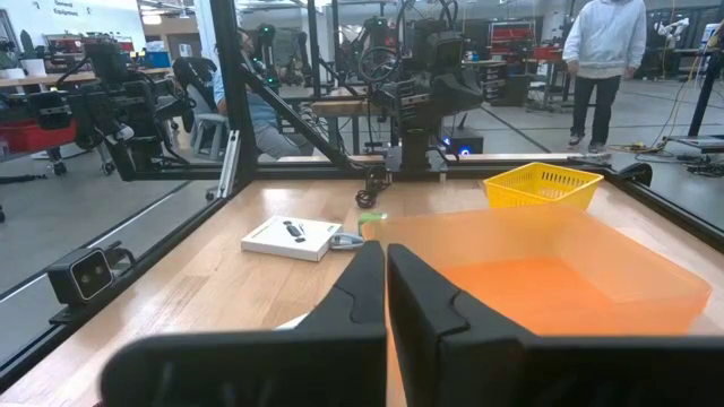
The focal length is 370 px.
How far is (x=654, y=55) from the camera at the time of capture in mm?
4549

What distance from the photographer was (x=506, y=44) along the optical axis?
441.1cm

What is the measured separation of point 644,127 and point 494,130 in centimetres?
157.6

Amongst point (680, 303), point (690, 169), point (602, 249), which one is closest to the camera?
point (680, 303)

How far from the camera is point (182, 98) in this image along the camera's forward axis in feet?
2.963

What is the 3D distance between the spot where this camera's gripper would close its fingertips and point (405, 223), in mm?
307

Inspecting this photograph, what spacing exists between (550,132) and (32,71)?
4.749 meters

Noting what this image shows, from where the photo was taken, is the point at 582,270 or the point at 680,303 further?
the point at 582,270

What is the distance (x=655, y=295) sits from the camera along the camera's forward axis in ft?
1.088

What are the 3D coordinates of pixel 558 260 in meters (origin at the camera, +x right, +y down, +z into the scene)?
(0.237, 0.070, 0.440)

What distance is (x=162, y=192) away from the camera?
3057 millimetres

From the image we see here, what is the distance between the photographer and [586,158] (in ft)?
2.456

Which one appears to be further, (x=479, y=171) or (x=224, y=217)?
(x=479, y=171)

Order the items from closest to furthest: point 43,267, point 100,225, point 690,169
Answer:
1. point 43,267
2. point 100,225
3. point 690,169

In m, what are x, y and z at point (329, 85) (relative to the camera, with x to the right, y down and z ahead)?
(-0.194, -0.721, 2.263)

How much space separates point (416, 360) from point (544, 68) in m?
5.327

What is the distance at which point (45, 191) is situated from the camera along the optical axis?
3200 millimetres

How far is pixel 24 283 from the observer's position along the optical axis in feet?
5.852

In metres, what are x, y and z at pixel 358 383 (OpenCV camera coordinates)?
(0.000, 0.018, 0.036)

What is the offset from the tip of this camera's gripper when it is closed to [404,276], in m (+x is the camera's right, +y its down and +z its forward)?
(-0.001, -0.002, -0.027)

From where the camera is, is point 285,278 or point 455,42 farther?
point 455,42

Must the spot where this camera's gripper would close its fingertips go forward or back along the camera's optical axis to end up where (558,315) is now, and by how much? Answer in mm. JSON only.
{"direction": "forward", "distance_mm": 242}

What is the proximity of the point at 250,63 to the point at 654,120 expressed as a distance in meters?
4.965

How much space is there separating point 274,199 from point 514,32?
4656 mm

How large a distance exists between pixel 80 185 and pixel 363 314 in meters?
4.106

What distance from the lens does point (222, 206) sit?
0.657 metres

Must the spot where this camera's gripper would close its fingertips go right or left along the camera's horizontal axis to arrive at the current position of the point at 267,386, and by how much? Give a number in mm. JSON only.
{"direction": "left", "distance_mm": 20}
